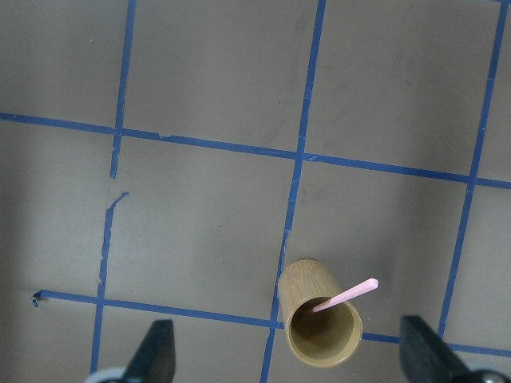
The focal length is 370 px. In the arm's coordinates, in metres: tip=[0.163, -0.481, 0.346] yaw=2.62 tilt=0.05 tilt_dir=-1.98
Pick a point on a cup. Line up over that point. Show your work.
Cup: at (323, 338)
Going straight down, the gripper lands at: (268, 222)
Error right in the picture ≈ 0.063 m
Error up in the picture ≈ -0.131 m
Picture right, in the arm's axes = (cos(yaw), sin(yaw)) = (cos(2.62), sin(2.62)) = (-0.867, 0.498)
Picture up, in the arm's axes = (-sin(yaw), cos(yaw)) = (-0.498, -0.867)
Move = error right × picture right + error up × picture up = 0.063 × (-0.867, 0.498) + (-0.131) × (-0.498, -0.867) = (0.011, 0.145) m
New position = tip + move = (0.163, -0.481) + (0.011, 0.145) = (0.174, -0.336) m
Distance to move = √(0.011² + 0.145²) = 0.145 m
Lined up already (within 0.02 m)? 0.145 ≥ 0.02, so no
